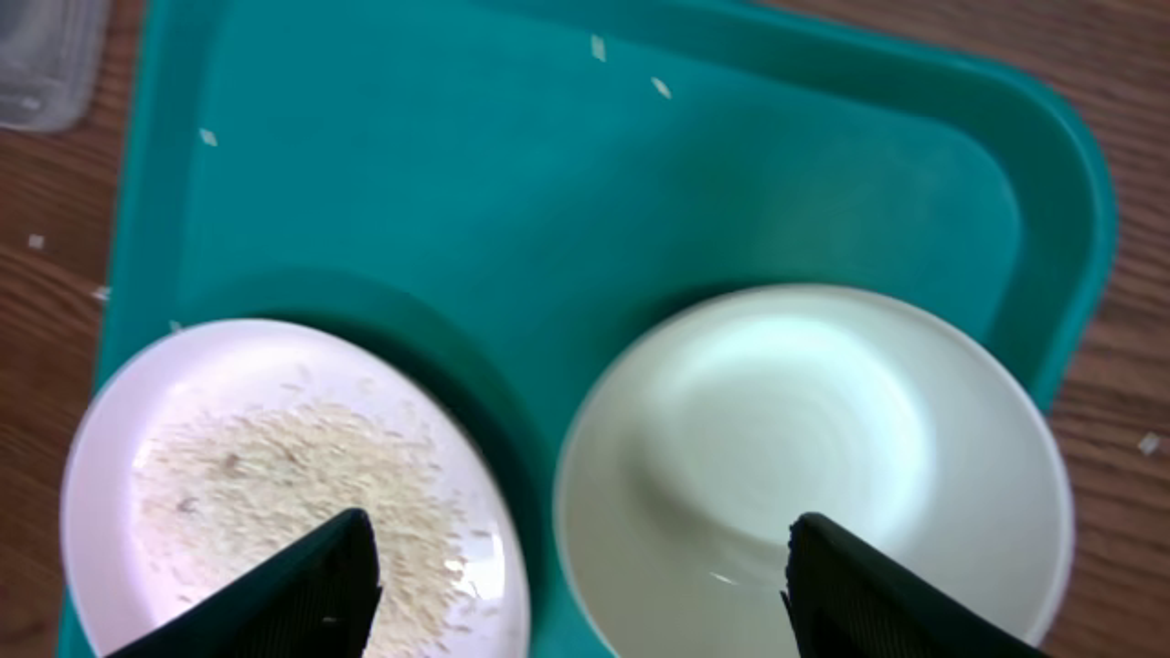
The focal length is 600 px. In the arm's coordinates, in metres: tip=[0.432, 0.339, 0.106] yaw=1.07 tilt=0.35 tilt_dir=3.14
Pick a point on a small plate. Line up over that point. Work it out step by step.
Small plate: at (807, 401)
Going straight down, the gripper lands at: (624, 420)
Offset right in the picture ≈ 0.054 m
Offset up in the picture ≈ 0.001 m
Picture right, in the arm's axes = (cos(yaw), sin(yaw)) = (cos(1.07), sin(1.07)) = (0.480, 0.877)
Picture up, in the arm's axes = (-sin(yaw), cos(yaw)) = (-0.877, 0.480)
Move = offset right * picture right + offset up * picture up = 0.054 * (0.480, 0.877) + 0.001 * (-0.877, 0.480) = (0.025, 0.048) m
Target = tip + move = (0.432, 0.339) + (0.025, 0.048) = (0.457, 0.387) m
Length of the move = sqrt(0.025^2 + 0.048^2) = 0.054 m
Lined up before the move (within 0.02 m)? 0.054 >= 0.02, so no
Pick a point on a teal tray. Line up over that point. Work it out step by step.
Teal tray: at (461, 201)
Going straight down, the gripper lands at: (624, 420)
Offset right in the picture ≈ -0.060 m
Offset up in the picture ≈ 0.063 m
Picture right, in the arm's axes = (cos(yaw), sin(yaw)) = (cos(1.07), sin(1.07)) = (0.480, 0.877)
Picture up, in the arm's axes = (-sin(yaw), cos(yaw)) = (-0.877, 0.480)
Move = offset right * picture right + offset up * picture up = -0.060 * (0.480, 0.877) + 0.063 * (-0.877, 0.480) = (-0.084, -0.022) m
Target = tip + move = (0.432, 0.339) + (-0.084, -0.022) = (0.348, 0.317) m
Length of the move = sqrt((-0.084)^2 + (-0.022)^2) = 0.087 m
Lined up before the move (within 0.02 m)? 0.087 >= 0.02, so no
